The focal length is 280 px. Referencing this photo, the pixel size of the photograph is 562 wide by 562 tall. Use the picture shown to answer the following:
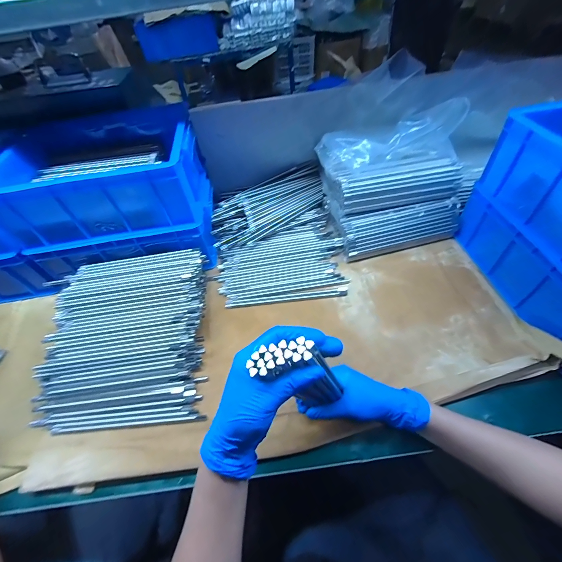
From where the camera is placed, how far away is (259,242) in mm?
624

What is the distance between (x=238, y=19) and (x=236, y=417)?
2476 mm

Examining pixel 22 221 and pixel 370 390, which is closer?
pixel 370 390

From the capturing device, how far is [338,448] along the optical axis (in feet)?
1.283

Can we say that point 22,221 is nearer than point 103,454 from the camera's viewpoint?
No

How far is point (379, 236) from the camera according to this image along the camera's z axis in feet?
1.909

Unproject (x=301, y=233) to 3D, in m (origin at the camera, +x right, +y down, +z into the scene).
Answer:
(0.047, -0.107, 0.634)

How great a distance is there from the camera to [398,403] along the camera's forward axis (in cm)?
35.5

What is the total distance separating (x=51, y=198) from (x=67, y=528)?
22.95 inches

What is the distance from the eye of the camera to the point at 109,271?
20.87 inches

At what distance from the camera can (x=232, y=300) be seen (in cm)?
55.6

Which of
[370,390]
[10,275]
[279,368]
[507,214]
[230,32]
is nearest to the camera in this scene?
[279,368]

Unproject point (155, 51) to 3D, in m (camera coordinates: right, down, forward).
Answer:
(-0.805, -1.472, 1.806)

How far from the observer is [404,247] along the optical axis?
59.5 centimetres

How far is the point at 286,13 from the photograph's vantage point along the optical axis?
1.872 m

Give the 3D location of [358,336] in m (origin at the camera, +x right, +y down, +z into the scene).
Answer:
(0.135, 0.096, 0.491)

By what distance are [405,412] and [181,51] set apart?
2.377 meters

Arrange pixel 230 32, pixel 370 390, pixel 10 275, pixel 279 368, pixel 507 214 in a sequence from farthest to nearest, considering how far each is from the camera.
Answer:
pixel 230 32 → pixel 10 275 → pixel 507 214 → pixel 370 390 → pixel 279 368

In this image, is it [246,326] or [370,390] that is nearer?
[370,390]

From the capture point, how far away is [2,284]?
59.1cm

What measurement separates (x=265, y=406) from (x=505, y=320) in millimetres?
455

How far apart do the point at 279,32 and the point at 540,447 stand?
2480 millimetres

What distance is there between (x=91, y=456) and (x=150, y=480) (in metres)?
0.095
